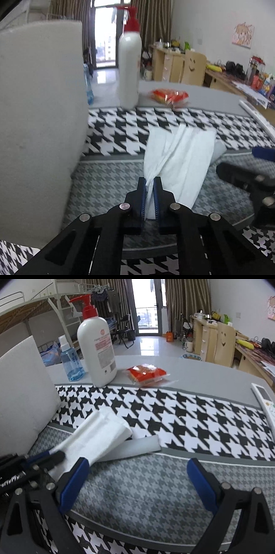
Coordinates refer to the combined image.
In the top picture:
Q1. Could you estimate how far the white tissue near <179, 156> is from the camera? Report lengths in centimetres.
A1. Approx. 14.2 centimetres.

Q2. What is the true 3D distance from the white tissue near <179, 156> to point <118, 186>? Report lengths in centimetres.
A2. Approx. 7.7 centimetres.

Q3. Find the depth of point <82, 89>. Report lengths in centimetres.
A3. Approx. 13.9 centimetres.

